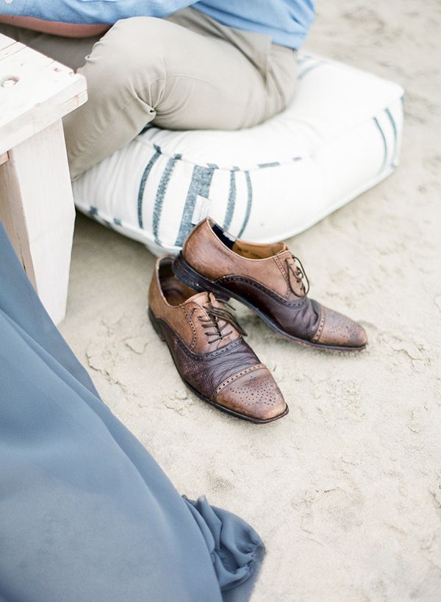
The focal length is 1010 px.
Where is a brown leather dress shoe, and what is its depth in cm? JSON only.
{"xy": [264, 287], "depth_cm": 137.2}
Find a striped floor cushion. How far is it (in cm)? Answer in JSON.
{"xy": [254, 164], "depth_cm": 145.4}
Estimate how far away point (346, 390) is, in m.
1.366
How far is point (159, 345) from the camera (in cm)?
141.9
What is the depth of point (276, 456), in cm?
129.3
